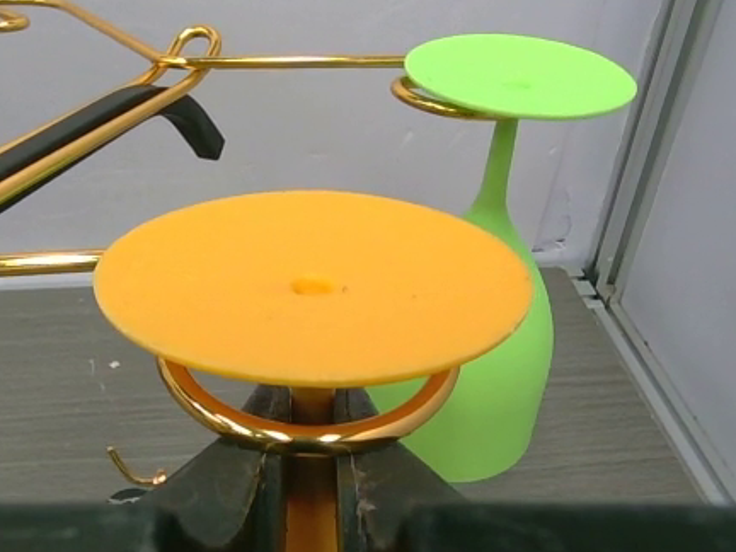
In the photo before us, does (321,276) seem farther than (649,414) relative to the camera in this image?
No

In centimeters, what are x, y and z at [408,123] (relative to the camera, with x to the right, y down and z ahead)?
(3.2, -12.6, 56.6)

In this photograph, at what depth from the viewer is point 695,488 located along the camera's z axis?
0.441m

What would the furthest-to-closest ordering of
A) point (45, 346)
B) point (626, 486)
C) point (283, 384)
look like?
point (45, 346)
point (626, 486)
point (283, 384)

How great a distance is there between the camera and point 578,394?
497 mm

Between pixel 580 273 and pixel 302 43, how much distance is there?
1.112ft

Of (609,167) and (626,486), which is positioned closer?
(626,486)

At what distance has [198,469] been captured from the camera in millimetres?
90

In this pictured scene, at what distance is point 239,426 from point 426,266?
0.046m

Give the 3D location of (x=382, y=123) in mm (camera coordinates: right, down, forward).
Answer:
(11, -125, 563)

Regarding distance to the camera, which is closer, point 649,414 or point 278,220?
point 278,220

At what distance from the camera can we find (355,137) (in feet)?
1.861

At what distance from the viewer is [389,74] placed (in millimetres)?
541

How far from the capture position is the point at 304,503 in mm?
100

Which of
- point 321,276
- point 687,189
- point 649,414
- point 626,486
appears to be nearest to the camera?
point 321,276

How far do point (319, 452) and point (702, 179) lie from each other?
0.519m

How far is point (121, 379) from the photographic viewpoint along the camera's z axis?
490 millimetres

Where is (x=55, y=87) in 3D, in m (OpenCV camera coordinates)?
(-0.244, -0.147, 0.512)

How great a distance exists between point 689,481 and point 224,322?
1.382 ft

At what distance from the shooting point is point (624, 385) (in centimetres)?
50.7

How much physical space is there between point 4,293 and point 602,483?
50.7 centimetres

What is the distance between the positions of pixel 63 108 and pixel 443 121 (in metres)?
0.308

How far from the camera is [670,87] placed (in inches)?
21.58
